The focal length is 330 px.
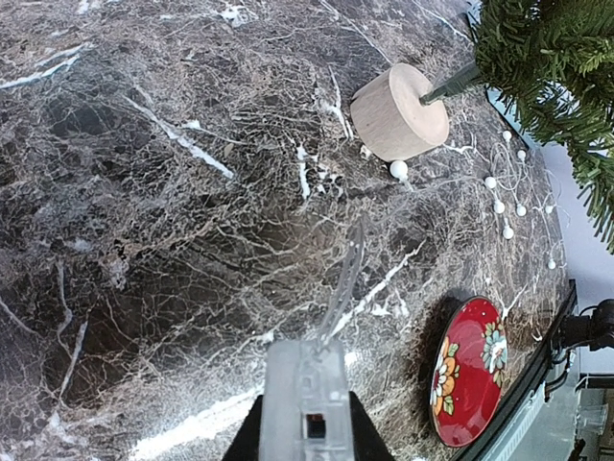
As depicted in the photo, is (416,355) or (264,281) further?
(416,355)

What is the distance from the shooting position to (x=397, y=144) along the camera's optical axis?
0.250 m

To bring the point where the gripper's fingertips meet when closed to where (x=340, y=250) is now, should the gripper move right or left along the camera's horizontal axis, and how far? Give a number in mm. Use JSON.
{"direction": "right", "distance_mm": 27}

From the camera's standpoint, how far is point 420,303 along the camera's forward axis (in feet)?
0.895

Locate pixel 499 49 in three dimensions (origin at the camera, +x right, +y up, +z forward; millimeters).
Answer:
(122, 110, 153)

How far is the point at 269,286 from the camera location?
7.92 inches

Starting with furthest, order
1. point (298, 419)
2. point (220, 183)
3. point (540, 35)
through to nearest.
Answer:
point (220, 183)
point (540, 35)
point (298, 419)

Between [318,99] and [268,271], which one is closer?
[268,271]

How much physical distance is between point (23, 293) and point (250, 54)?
21.9cm

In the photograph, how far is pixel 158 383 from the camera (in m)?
0.156

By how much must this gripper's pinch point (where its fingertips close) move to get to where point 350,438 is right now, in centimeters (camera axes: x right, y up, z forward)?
(0.9, 0.6, -2.7)

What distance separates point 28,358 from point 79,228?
76 millimetres

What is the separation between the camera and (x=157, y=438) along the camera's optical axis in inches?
5.81

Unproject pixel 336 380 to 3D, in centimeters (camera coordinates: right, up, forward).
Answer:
(0.9, -3.8, 7.7)

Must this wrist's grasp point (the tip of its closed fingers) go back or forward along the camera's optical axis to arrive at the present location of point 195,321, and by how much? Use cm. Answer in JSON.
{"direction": "forward", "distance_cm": 8.1}

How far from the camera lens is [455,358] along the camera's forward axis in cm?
27.9

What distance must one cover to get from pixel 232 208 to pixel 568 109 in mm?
197

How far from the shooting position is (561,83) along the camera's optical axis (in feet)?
0.384

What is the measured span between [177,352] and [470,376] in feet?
0.954

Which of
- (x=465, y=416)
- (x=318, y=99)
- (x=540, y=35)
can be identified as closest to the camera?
(x=540, y=35)

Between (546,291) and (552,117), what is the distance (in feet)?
1.632

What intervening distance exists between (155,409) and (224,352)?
0.172 ft

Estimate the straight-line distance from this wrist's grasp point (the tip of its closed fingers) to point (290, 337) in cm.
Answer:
11.1

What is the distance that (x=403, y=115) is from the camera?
0.743ft

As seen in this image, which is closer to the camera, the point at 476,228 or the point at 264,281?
the point at 264,281

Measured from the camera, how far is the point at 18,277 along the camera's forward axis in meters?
0.126

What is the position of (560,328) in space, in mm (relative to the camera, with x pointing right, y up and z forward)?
(506, -188, 476)
